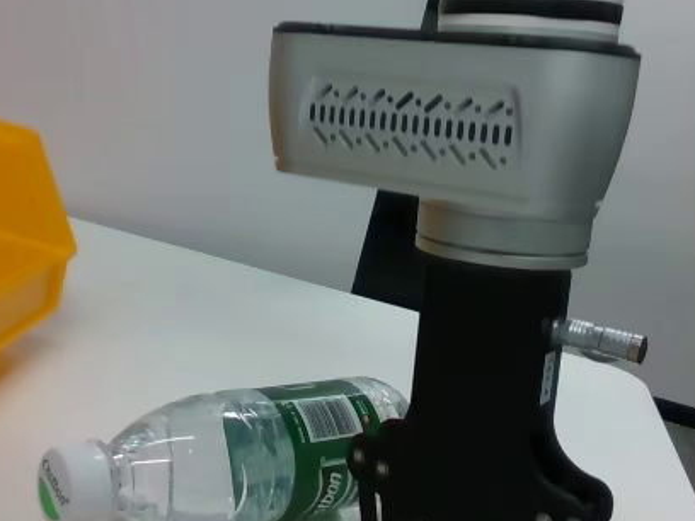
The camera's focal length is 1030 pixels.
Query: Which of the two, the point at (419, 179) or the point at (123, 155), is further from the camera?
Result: point at (123, 155)
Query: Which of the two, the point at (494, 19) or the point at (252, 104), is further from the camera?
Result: point at (252, 104)
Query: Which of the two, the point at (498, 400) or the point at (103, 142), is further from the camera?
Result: point at (103, 142)
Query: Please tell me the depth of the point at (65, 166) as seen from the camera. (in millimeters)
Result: 837
